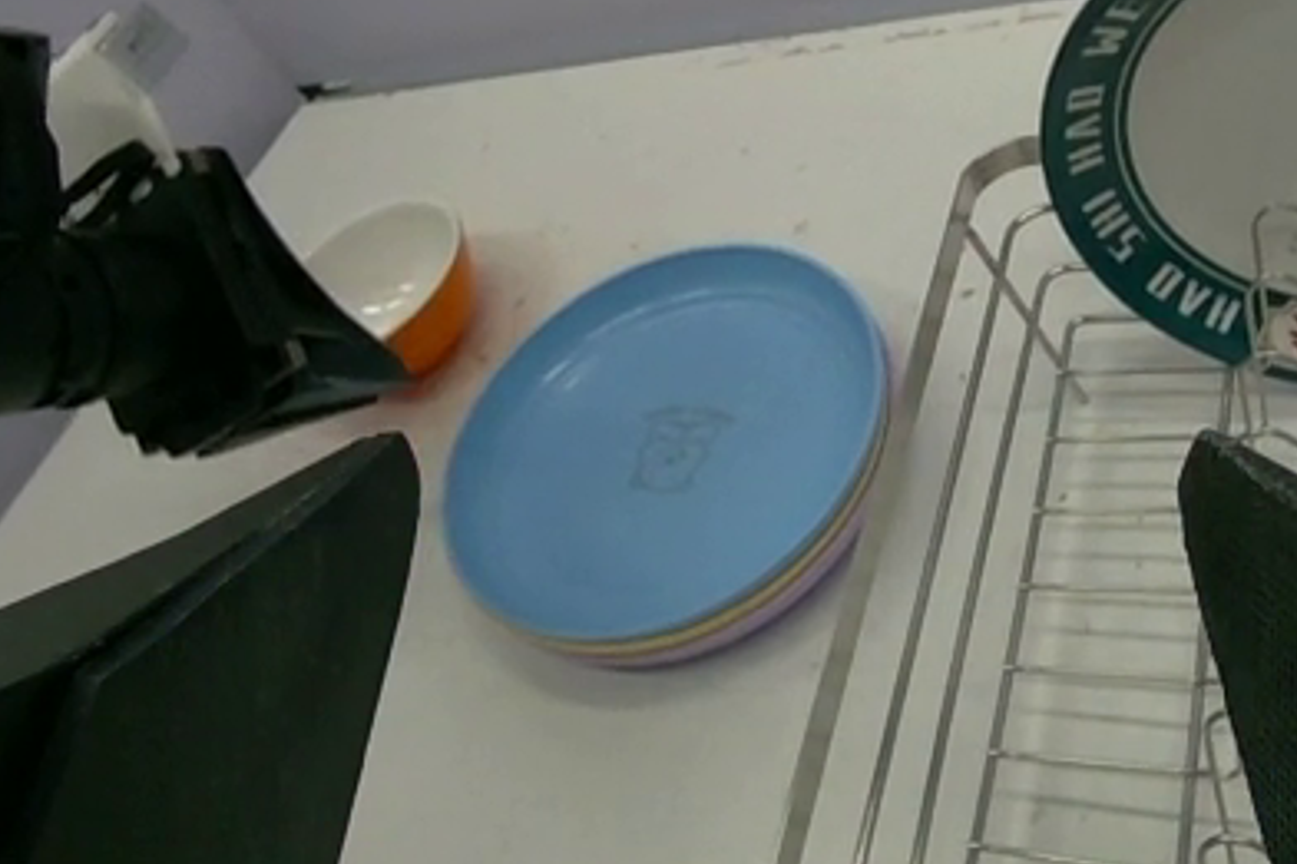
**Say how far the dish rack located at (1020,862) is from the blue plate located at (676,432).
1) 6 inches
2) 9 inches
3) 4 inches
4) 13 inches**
2

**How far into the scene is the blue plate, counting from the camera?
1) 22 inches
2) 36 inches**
1

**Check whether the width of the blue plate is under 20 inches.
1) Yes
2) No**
1

